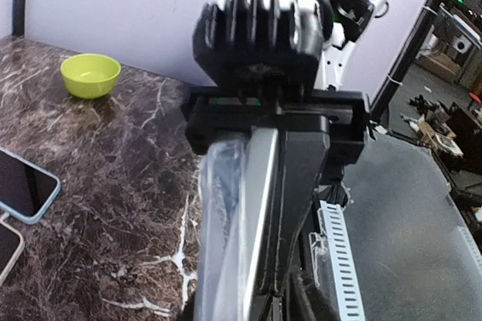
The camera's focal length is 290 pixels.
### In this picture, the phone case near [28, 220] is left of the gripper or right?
Left for the phone case near [28, 220].

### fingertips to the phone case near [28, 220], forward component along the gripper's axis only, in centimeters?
Approximately 12.6 cm.

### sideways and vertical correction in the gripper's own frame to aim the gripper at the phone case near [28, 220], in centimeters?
Move 25.2 cm left and 10.9 cm down.

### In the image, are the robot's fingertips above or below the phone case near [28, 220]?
In the image, the robot's fingertips are below the phone case near [28, 220].

